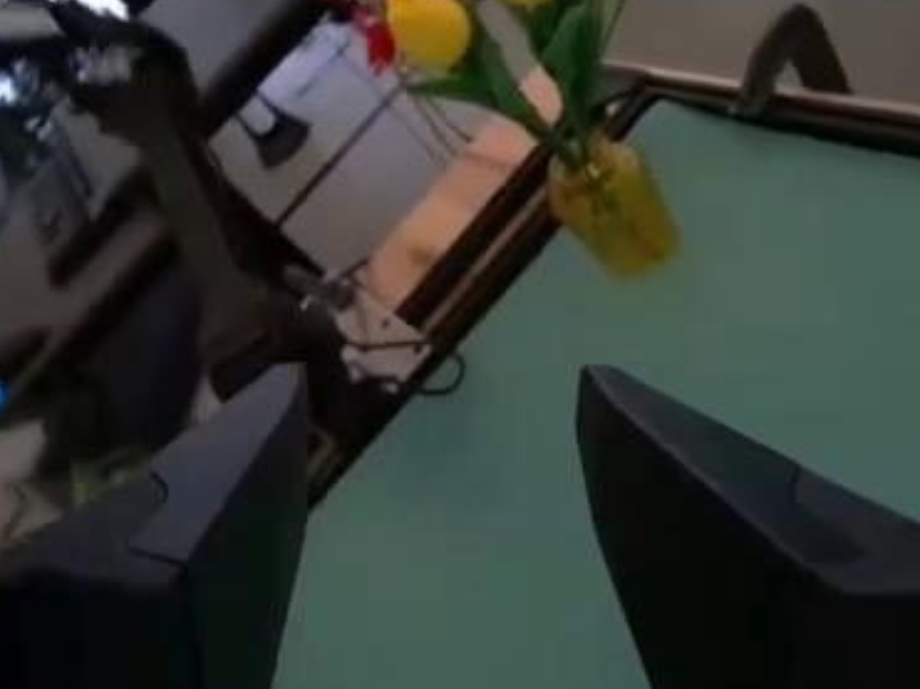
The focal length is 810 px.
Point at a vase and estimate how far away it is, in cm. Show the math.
Pixel: (606, 201)
Opposite edges: (572, 227), (656, 185)
Apparent size = √((656 - 572)² + (227 - 185)²) = 94 px
True size ≈ 6.4 cm
Depth = focal length × true size / apparent size = 810 × 6.4 / 94 = 55.1 cm
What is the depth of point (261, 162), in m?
3.296
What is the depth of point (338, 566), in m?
0.590
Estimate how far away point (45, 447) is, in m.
1.403
